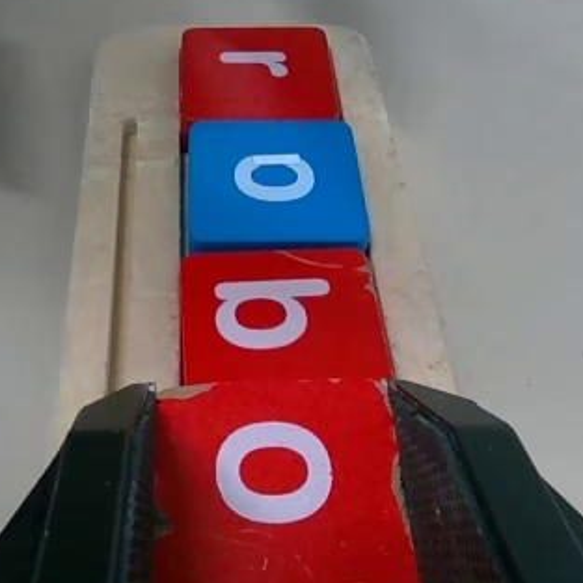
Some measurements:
How wide is the blue block at (256, 200) where the fingers would close on it? (in centimeters) A rough figure will do. Tell me briefly.
Probably around 3 cm.
i need the depth for the blue block at (256, 200)
(in centimeters) A rough figure will do. Tell me briefly.
About 12 cm.
